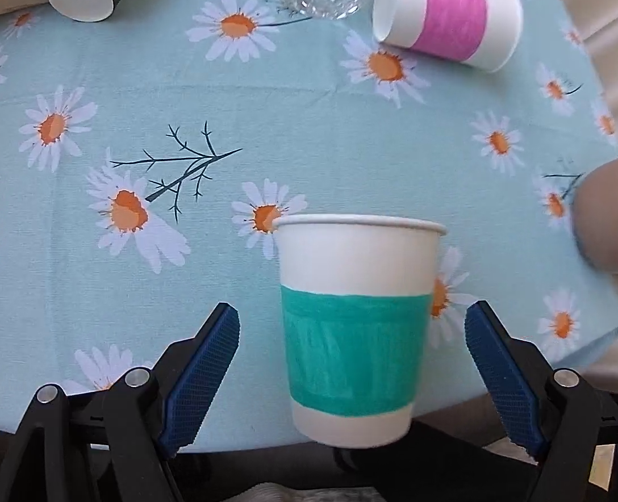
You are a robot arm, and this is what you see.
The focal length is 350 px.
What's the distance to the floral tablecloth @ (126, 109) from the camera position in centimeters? approximately 16.8 cm
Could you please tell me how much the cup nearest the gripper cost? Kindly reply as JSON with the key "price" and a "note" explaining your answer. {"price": null, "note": "The cost of the cup can't be told from the photo."}
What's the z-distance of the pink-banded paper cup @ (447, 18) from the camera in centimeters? approximately 17.1 cm
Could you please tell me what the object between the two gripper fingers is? It is a white paper cup with a green band around it.
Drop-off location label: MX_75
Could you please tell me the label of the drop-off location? The label is MX_75.
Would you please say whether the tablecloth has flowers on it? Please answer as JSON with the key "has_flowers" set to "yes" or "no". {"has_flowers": "yes"}
